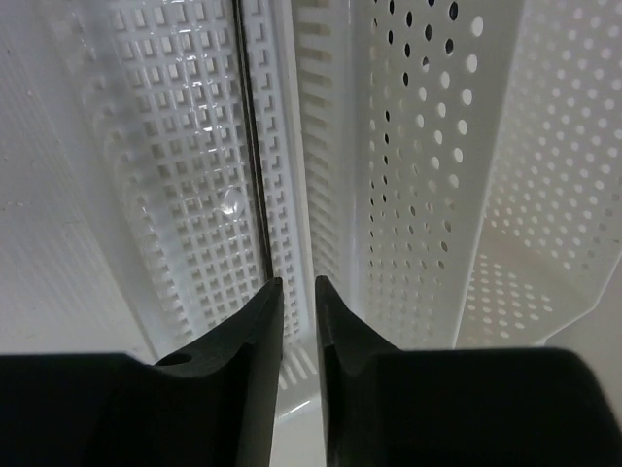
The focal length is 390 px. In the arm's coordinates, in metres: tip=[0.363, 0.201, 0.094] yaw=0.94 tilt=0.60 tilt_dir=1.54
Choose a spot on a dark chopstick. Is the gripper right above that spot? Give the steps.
Dark chopstick: at (254, 165)
Going straight down, the gripper lands at: (242, 219)
Gap right in the image ≈ 0.009 m
Gap up in the image ≈ 0.027 m
Image right, in the arm's axes = (cos(yaw), sin(yaw)) = (cos(0.94), sin(0.94)) = (0.590, 0.808)
Image up, in the arm's axes = (-sin(yaw), cos(yaw)) = (-0.808, 0.590)
Move = gap right * image right + gap up * image up = 0.009 * (0.590, 0.808) + 0.027 * (-0.808, 0.590) = (-0.017, 0.023) m
Goal = tip + move = (0.363, 0.201) + (-0.017, 0.023) = (0.346, 0.224) m
Length of the move = sqrt((-0.017)^2 + 0.023^2) = 0.029 m
Lined up (within 0.02 m)? 0.029 >= 0.02, so no
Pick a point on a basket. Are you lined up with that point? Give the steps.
Basket: at (186, 146)
Going straight down, the gripper lands at: (242, 219)
Gap right in the image ≈ -0.021 m
Gap up in the image ≈ 0.042 m
Image right, in the arm's axes = (cos(yaw), sin(yaw)) = (cos(0.94), sin(0.94)) = (0.590, 0.808)
Image up, in the arm's axes = (-sin(yaw), cos(yaw)) = (-0.808, 0.590)
Move = gap right * image right + gap up * image up = -0.021 * (0.590, 0.808) + 0.042 * (-0.808, 0.590) = (-0.046, 0.008) m
Goal = tip + move = (0.363, 0.201) + (-0.046, 0.008) = (0.317, 0.209) m
Length of the move = sqrt((-0.046)^2 + 0.008^2) = 0.047 m
Lined up (within 0.02 m)? 0.047 >= 0.02, so no
